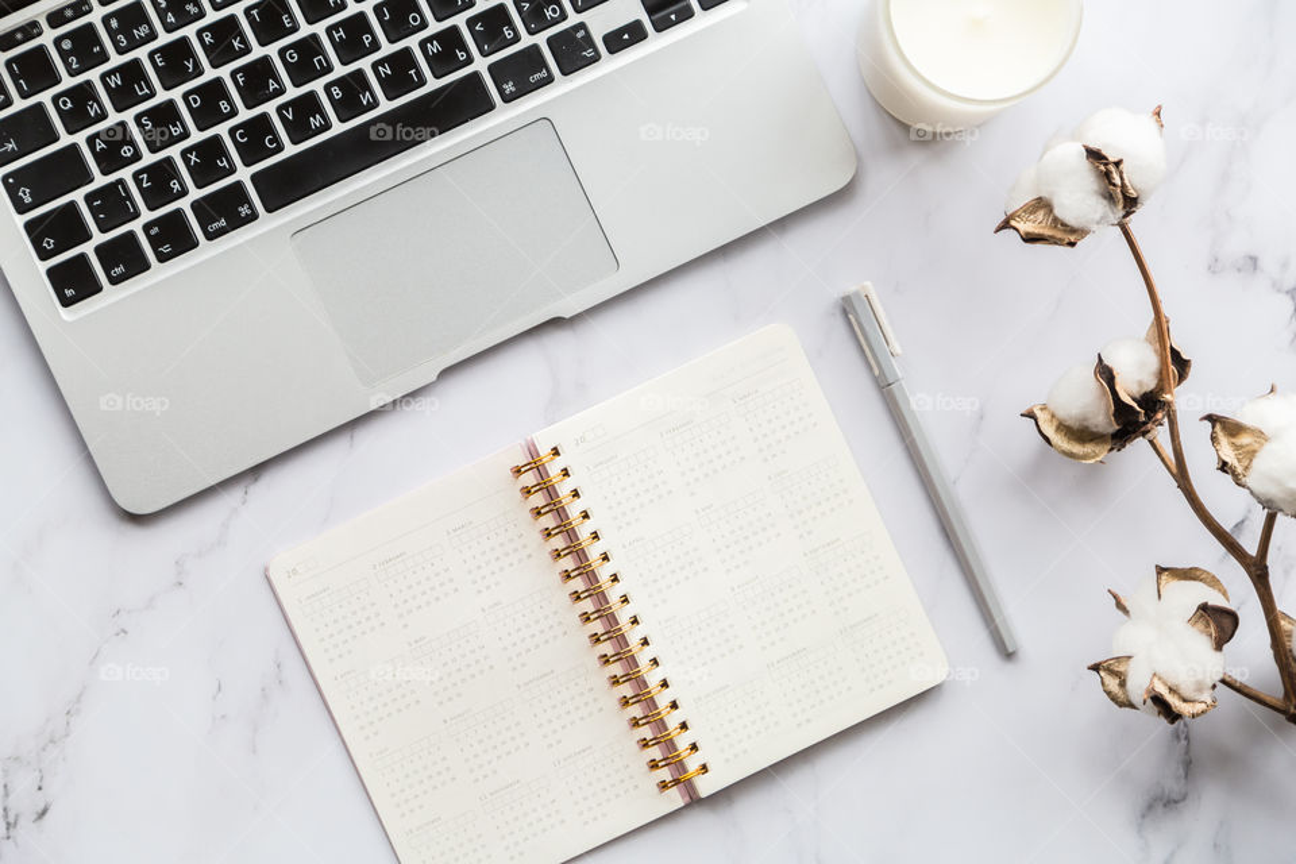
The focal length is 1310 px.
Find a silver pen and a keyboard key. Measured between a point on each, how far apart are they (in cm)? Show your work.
Silver pen: at (925, 455), depth ≈ 50.1 cm
Keyboard key: at (371, 141), depth ≈ 46.7 cm
Gap in the image plane ≈ 23.5 cm
Depth gap = 50.1 - 46.7 = 3.4 cm
Total distance = √(gap in the image plane² + depth gap²) = √(23.5² + 3.4²) = 23.7 cm
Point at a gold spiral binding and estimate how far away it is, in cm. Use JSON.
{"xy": [609, 617], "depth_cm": 49.5}
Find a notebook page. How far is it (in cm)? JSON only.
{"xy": [752, 554], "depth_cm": 49.9}
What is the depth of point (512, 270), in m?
0.479
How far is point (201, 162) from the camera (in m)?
0.462
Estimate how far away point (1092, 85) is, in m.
0.508
